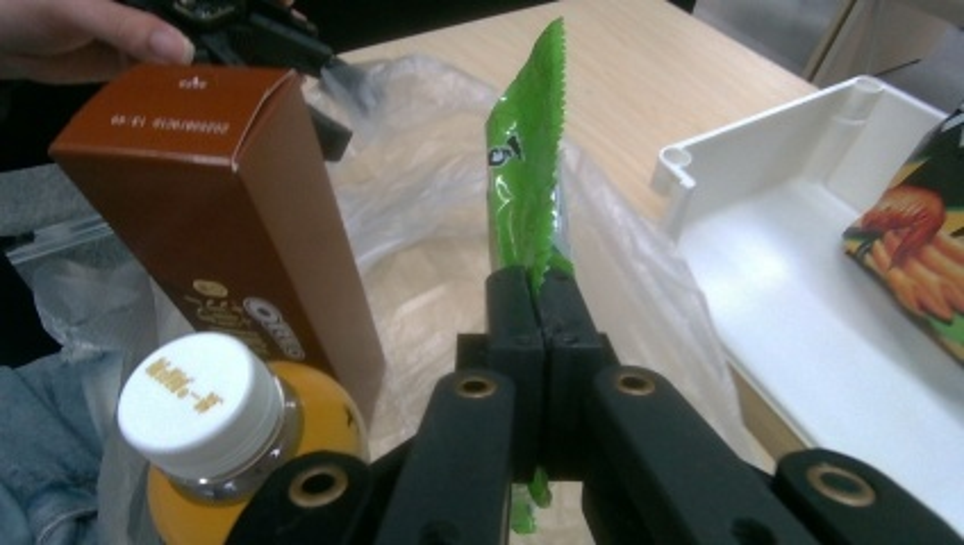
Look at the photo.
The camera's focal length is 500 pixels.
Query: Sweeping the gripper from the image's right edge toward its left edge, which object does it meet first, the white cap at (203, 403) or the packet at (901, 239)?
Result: the packet
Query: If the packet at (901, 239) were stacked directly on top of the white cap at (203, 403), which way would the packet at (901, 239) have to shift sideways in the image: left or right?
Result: left
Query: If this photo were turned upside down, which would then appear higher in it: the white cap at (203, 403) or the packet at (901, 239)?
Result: the white cap
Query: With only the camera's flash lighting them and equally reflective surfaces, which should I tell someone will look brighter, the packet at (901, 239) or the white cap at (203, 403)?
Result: the white cap
